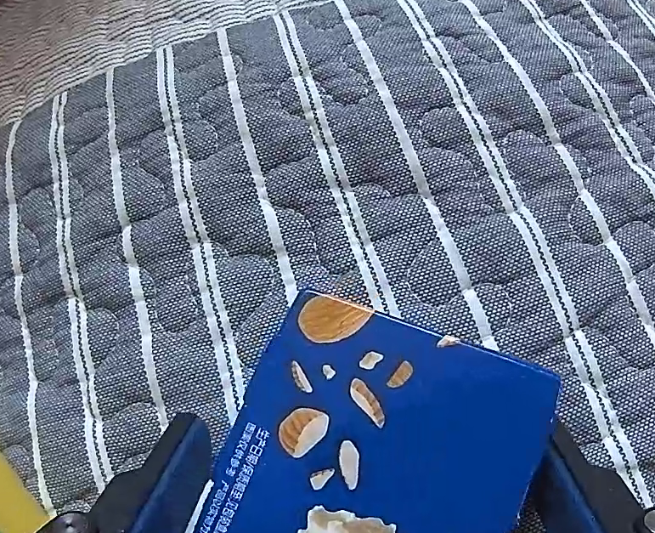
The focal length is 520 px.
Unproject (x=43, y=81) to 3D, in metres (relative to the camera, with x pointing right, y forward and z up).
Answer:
(-0.112, 0.175, 0.073)

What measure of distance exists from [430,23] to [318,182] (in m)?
0.068

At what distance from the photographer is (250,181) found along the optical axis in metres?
0.143

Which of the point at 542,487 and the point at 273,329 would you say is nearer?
the point at 542,487

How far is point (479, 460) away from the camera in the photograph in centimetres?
8.6

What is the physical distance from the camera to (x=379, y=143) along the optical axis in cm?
14.1

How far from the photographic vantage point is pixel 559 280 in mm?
121

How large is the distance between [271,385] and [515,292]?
0.063 metres

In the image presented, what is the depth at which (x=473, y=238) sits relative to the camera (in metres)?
0.128

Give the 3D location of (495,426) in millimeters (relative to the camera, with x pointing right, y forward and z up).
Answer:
(30, 88, -29)

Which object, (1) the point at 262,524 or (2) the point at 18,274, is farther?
(2) the point at 18,274

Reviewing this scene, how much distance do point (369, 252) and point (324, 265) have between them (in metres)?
0.012

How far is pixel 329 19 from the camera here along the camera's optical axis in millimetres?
161

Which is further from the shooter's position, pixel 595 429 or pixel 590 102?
pixel 590 102

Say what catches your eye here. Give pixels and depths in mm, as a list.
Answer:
- flat blue biscuit box [372, 520]: 84 mm

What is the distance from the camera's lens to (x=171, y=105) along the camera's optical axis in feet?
0.507

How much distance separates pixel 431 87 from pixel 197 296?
0.089 metres

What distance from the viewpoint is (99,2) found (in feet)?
0.637
